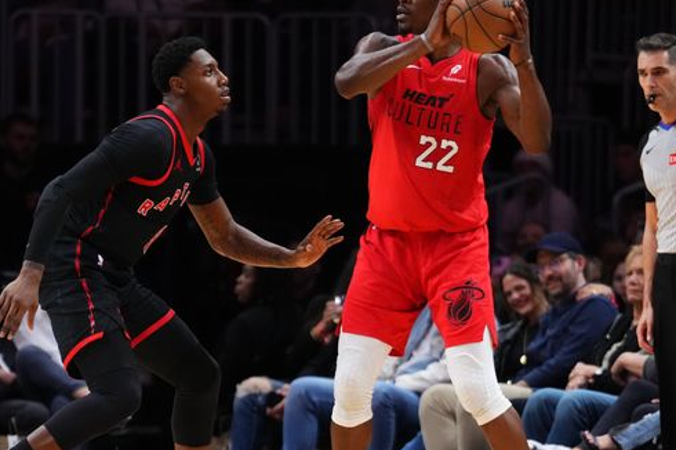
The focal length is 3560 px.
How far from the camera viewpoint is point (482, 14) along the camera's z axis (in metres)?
11.4

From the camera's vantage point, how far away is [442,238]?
11952 mm

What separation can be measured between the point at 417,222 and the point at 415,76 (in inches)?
19.9

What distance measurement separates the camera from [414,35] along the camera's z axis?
39.5 ft

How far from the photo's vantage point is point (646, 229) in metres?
14.1

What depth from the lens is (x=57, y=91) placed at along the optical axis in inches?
962

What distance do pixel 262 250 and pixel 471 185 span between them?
1.17m

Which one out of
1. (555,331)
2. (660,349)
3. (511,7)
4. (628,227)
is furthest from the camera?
(628,227)

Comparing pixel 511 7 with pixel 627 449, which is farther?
pixel 627 449

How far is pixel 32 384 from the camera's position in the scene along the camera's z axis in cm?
1964

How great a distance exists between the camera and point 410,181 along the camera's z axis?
11916mm

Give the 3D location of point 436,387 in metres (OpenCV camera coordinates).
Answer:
(0.49, 0.80, 17.63)

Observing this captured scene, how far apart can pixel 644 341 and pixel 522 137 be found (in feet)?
8.07

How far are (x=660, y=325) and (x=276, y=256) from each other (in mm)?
1700

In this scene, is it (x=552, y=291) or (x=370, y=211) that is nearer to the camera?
(x=370, y=211)

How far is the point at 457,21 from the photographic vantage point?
11437 millimetres

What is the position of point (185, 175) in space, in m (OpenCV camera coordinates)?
(-0.52, -0.17, 12.20)

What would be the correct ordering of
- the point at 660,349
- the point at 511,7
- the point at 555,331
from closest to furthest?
the point at 511,7
the point at 660,349
the point at 555,331

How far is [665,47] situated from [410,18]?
5.98 feet

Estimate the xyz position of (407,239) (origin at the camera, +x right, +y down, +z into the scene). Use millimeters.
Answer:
(235, 49, 12015)

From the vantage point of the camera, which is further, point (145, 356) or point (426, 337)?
point (426, 337)

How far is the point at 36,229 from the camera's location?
1142 centimetres

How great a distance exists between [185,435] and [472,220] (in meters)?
1.30
